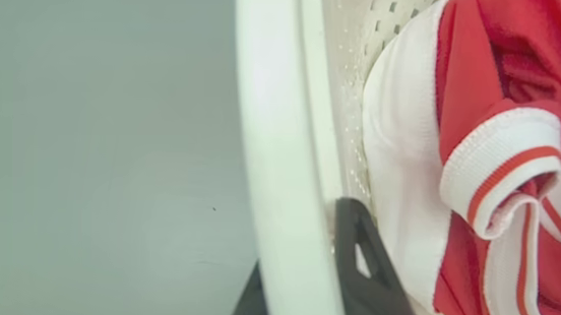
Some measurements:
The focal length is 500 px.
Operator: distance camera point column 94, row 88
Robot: 36.3 cm
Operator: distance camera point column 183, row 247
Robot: 29.8 cm
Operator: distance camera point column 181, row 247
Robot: 29.9 cm
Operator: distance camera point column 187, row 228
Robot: 29.6 cm
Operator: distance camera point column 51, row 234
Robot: 35.6 cm
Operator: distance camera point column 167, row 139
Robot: 31.7 cm
